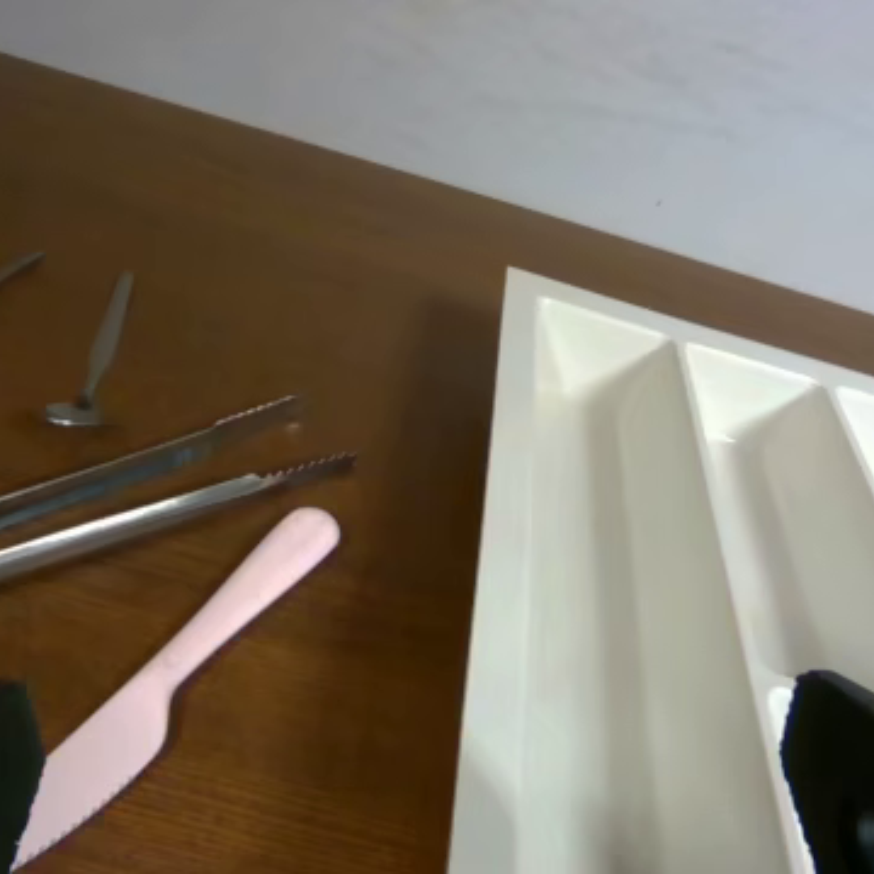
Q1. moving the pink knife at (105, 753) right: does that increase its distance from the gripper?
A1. no

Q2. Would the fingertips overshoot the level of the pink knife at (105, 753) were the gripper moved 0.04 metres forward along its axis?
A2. no

